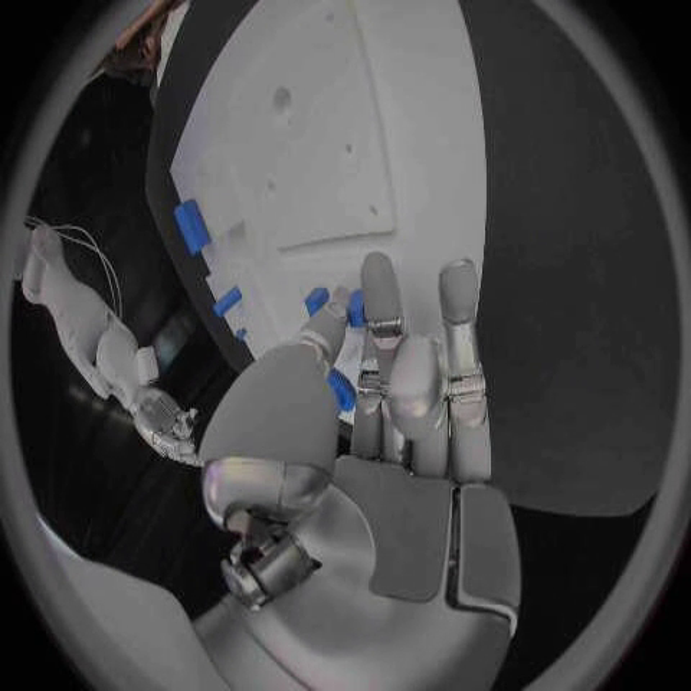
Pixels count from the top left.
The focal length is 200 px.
(1) Where along the depth axis is pixel [251, 157], counting from the camera? Measure in m. Round it.
Solution: 0.11m
(2) What margin of depth does pixel [411, 282] have over pixel [454, 236]? Measure in m. Round it.
Solution: 0.03m
(3) What depth does the camera see pixel [485, 182] at? Measure in m. Round it.
Solution: 0.06m
(4) What's the range from the camera to pixel [475, 208]? Measure in m. Round it.
Solution: 0.07m
(5) For my depth test, please say which of pixel [248, 271] and pixel [277, 327] is the farther object.
Solution: pixel [277, 327]
(6) Measure how far pixel [251, 157] and pixel [411, 282] are from each other. Measure in m. Round it.
Solution: 0.14m
